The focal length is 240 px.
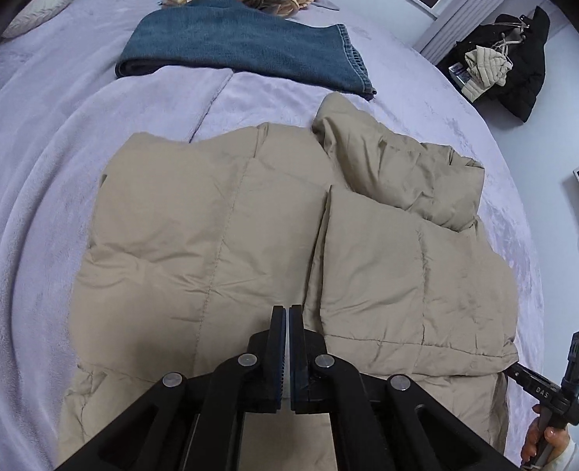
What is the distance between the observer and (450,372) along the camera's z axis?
18.2 cm

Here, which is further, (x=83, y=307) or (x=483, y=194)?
(x=483, y=194)

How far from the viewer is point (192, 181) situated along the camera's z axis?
15.6 centimetres

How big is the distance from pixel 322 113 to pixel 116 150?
212mm

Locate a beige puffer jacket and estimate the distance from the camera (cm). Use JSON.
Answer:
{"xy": [216, 234], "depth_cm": 15.4}

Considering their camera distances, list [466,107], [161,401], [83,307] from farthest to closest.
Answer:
[466,107] > [83,307] > [161,401]

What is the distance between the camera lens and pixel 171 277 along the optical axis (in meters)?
0.14

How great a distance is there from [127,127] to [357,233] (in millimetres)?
244

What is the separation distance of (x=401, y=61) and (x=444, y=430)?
0.70 m

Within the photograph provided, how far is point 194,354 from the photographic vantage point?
0.421ft

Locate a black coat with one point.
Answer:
[521, 62]

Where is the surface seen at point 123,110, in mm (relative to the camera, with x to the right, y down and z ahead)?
(-178, -138, 191)

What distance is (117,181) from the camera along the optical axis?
138 millimetres

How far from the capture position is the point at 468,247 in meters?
0.23

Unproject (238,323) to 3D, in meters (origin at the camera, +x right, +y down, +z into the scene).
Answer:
(-0.032, 0.055, 0.143)

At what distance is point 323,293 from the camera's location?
0.16 m

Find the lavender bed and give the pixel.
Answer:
(33,179)

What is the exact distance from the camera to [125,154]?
0.472 ft

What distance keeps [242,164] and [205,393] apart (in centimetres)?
15.4

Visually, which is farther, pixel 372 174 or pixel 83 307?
pixel 372 174
